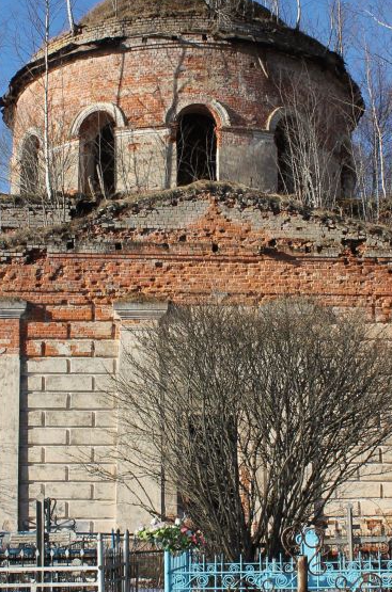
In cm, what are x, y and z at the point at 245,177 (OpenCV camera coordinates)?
(90, -218, 1952)

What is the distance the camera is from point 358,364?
12.7 m

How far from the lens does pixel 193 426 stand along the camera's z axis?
41.3 feet

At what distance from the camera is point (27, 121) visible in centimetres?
2121

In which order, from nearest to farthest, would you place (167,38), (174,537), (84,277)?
(174,537)
(84,277)
(167,38)

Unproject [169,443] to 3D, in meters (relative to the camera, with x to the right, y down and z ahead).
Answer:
(-0.32, 1.74, 12.64)

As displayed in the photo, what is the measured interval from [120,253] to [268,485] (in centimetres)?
517

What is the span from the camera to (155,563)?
12.0 m

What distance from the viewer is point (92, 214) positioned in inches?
627

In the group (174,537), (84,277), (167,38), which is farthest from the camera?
(167,38)

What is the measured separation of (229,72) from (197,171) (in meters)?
1.96

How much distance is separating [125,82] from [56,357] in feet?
22.3

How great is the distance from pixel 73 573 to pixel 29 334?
13.9 ft

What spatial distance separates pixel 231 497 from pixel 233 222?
5414 millimetres

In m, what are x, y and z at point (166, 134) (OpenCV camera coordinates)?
(-0.55, -2.98, 19.64)

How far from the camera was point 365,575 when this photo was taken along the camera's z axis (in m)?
9.56

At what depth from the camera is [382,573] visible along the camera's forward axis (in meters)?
9.35

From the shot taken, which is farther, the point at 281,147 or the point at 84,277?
the point at 281,147

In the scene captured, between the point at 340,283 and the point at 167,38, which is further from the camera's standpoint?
the point at 167,38

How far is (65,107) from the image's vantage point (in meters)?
20.5

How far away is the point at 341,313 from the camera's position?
1550 centimetres

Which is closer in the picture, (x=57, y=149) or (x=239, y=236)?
(x=239, y=236)

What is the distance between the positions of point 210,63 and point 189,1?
1877 millimetres
